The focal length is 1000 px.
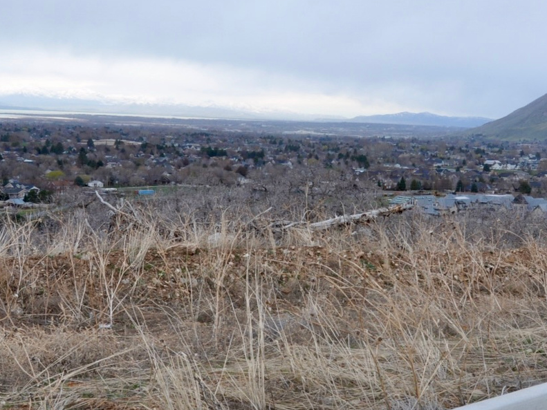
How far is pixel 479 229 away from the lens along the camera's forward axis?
15577 mm

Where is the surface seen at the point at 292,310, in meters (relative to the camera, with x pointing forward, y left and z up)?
(9.59, -0.19, -1.01)

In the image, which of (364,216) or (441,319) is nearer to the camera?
(441,319)

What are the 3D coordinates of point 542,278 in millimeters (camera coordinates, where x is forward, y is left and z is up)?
(10498, -2847, -783)

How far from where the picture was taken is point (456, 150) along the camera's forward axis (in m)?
76.7

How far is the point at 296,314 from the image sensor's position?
8.95 metres

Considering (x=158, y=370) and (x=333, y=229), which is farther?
(x=333, y=229)

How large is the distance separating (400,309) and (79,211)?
777 cm

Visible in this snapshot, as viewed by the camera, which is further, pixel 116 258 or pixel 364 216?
pixel 364 216

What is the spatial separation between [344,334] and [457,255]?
3164 mm

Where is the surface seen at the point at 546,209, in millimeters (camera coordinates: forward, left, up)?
(27775, -7643, -138)

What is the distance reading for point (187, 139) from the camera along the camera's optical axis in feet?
258

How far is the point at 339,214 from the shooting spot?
16685 mm

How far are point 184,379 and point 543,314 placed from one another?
446cm

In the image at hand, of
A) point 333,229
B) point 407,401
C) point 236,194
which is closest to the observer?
point 407,401

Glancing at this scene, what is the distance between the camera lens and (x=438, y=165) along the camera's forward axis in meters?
51.8

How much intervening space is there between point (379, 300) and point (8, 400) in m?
4.02

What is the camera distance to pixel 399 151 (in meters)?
64.9

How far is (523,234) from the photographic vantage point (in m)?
17.1

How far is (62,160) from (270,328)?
119 ft

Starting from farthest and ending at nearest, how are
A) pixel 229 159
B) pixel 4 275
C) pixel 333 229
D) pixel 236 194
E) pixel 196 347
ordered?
pixel 229 159 > pixel 236 194 > pixel 333 229 > pixel 4 275 > pixel 196 347

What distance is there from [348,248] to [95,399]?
6280 mm

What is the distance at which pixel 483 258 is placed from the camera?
38.7 feet
